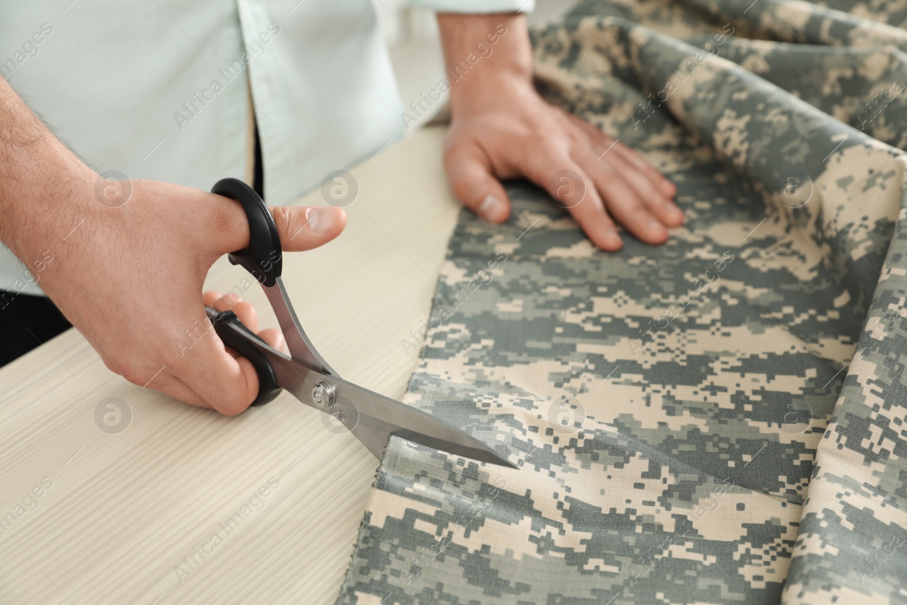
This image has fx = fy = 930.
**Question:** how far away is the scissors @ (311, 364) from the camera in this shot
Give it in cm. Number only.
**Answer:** 49.6

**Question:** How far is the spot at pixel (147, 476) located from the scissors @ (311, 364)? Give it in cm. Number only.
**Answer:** 10.3

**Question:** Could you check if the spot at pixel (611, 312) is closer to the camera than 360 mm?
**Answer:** no

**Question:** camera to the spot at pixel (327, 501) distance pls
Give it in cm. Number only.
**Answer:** 47.0

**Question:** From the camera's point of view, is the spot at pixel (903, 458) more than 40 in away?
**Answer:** no

